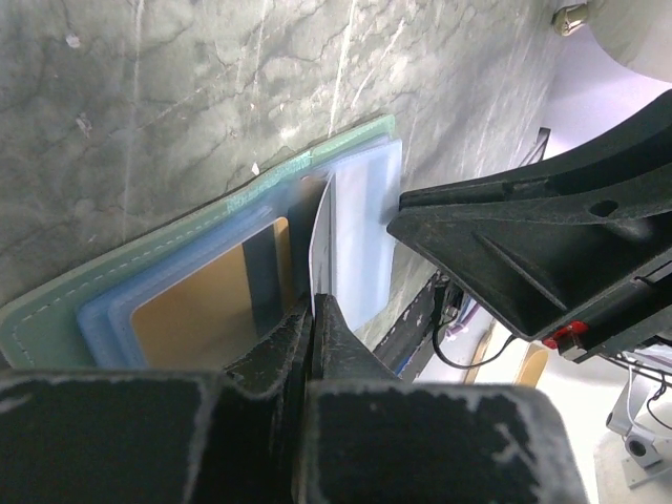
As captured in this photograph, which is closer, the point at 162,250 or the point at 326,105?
the point at 162,250

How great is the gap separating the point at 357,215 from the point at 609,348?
118 millimetres

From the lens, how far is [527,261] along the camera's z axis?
17.1 centimetres

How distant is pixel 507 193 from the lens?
7.01 inches

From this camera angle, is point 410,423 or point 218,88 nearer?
point 410,423

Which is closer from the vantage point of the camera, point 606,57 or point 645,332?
point 645,332

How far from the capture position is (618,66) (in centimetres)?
50.4

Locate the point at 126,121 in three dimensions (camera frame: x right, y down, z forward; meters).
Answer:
(-0.046, -0.029, 0.089)

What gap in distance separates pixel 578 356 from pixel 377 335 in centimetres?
12.5

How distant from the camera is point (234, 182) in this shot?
12.2 cm

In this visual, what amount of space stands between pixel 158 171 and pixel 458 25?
7.46 inches

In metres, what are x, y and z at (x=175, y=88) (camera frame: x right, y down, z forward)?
(-0.037, -0.039, 0.096)

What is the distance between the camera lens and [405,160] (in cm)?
21.9

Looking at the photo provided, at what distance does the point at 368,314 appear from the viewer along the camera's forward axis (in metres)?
0.211

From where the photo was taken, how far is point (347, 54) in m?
0.145

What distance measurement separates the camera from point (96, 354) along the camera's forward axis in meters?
0.096
